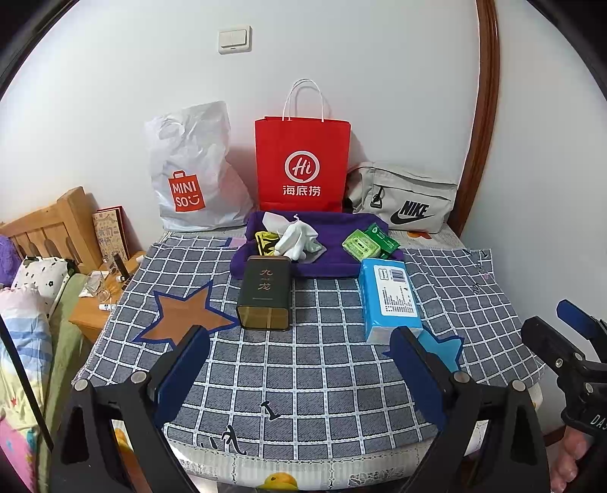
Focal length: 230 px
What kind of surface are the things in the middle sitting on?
They are on a table covered with a dark grey cloth that has a white grid pattern.
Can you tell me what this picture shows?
Two black robot grippers with blue fingers reach over a cloth-covered table holding shopping bags, boxes, star shapes and a purple tray, with a bed off to the left.
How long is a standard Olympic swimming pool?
A standard Olympic swimming pool is 50 metres long.
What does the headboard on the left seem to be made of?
It seems to be made of wood.
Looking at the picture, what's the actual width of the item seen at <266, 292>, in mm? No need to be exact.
Around 81 millimetres
